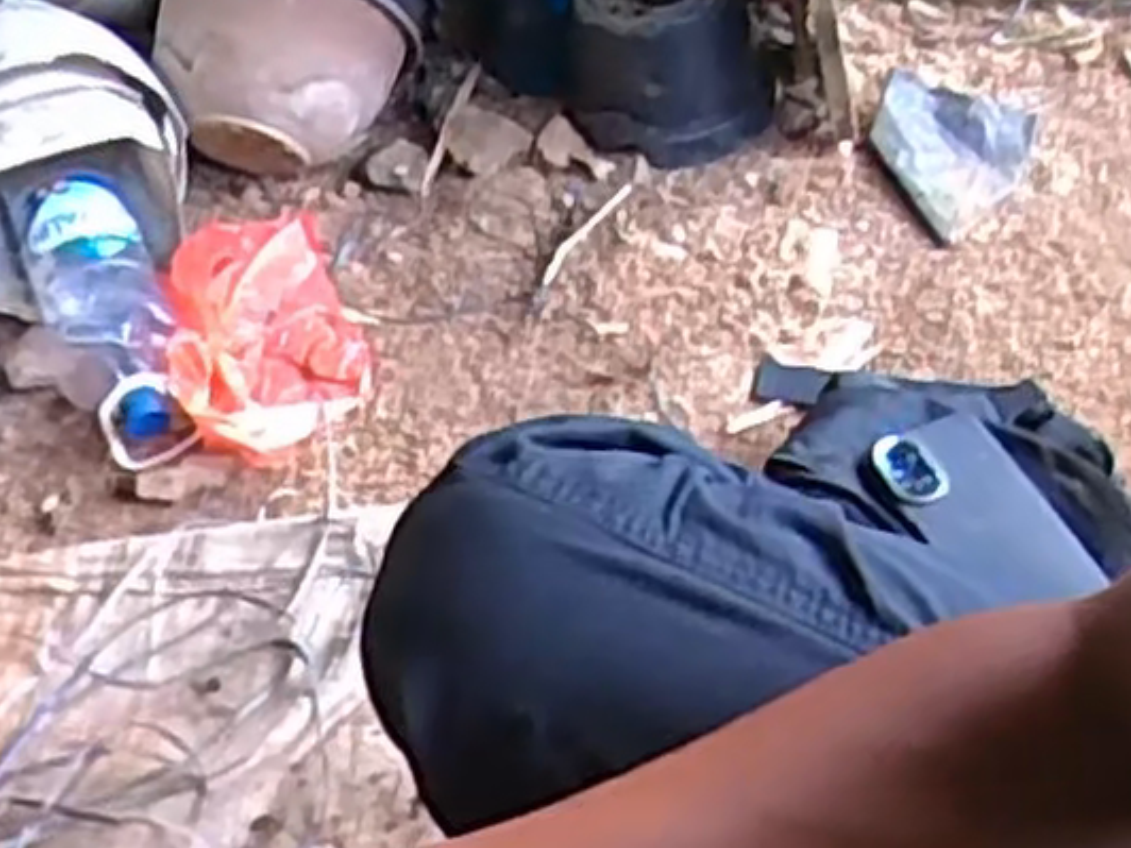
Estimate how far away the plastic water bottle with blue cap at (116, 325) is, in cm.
109.2
